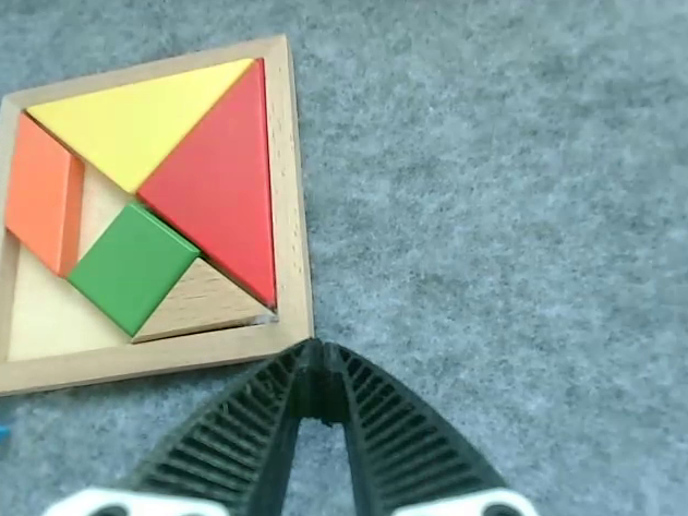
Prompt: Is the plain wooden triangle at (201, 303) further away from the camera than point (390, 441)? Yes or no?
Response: yes

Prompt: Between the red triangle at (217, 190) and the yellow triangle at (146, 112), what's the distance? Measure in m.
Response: 0.045 meters

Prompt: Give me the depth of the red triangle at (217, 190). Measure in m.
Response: 0.165 meters

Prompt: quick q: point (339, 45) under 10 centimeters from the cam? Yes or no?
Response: no

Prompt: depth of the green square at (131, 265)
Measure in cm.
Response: 16.2 centimeters

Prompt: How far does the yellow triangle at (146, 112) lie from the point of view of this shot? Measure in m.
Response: 0.181 meters

